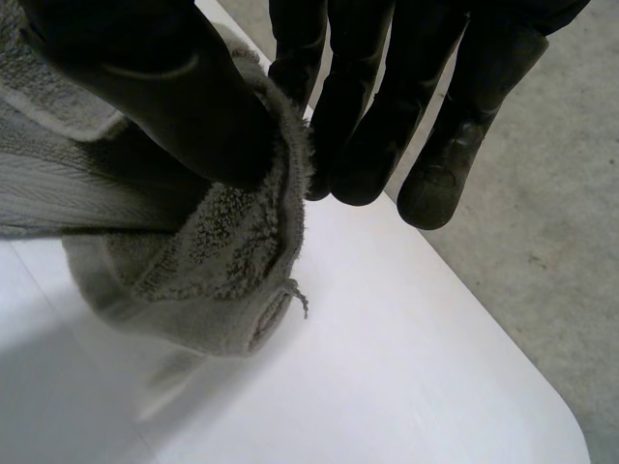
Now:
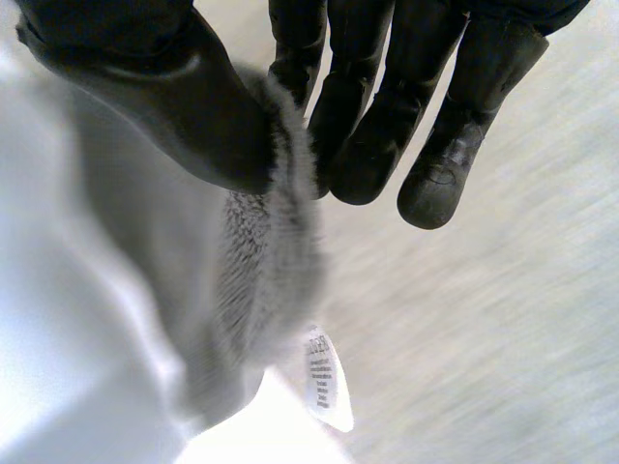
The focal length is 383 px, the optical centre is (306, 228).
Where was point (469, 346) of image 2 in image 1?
out of view
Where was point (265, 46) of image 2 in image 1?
out of view
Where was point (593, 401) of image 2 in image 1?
out of view
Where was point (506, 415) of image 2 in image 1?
out of view
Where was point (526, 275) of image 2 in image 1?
out of view
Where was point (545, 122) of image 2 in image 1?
out of view
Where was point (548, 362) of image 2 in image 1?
out of view
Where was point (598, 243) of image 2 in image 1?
out of view
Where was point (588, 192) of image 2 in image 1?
out of view
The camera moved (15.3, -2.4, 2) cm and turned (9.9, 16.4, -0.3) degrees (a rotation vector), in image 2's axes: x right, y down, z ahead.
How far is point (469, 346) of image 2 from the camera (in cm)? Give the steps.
Match in image 1: out of view, so can't triangulate
Estimated depth ≈ 56.9 cm
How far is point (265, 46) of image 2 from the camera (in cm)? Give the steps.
Match in image 1: out of view, so can't triangulate
Estimated depth ≈ 60.1 cm
